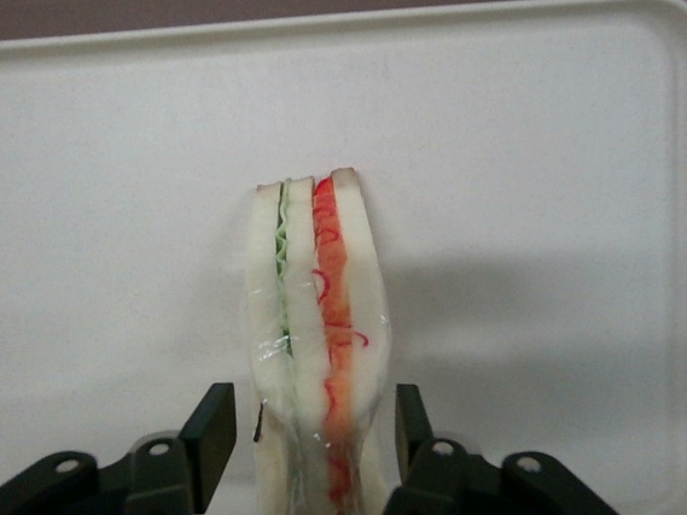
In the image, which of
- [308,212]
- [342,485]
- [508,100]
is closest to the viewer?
[342,485]

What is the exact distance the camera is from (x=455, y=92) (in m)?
0.212

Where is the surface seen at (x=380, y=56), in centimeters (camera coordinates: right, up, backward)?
(1.7, 9.1, -21.0)

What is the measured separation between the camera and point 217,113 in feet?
0.698

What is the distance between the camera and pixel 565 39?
0.210m

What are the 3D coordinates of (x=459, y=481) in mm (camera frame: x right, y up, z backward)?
(25, -49, -101)

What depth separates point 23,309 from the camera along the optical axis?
222 millimetres

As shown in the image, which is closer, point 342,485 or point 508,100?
point 342,485

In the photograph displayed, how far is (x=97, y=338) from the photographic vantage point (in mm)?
224

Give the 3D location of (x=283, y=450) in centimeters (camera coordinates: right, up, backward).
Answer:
(-2.0, -6.3, -15.3)

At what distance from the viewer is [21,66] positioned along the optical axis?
0.209 meters

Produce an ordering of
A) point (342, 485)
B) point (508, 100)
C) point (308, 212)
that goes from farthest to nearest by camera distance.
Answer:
point (508, 100) → point (308, 212) → point (342, 485)

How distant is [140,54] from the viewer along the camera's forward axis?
20.9 cm

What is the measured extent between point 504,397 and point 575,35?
174mm

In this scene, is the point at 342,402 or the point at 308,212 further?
the point at 308,212

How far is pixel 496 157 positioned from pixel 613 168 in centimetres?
5.6

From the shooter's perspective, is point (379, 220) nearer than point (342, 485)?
No

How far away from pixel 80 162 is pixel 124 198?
0.025m

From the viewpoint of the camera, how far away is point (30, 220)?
21.7 cm

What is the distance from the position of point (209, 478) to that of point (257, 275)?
7.0 centimetres

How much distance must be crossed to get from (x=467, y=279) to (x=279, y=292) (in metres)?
0.098

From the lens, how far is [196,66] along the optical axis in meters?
0.210

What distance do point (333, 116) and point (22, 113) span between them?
0.459 ft
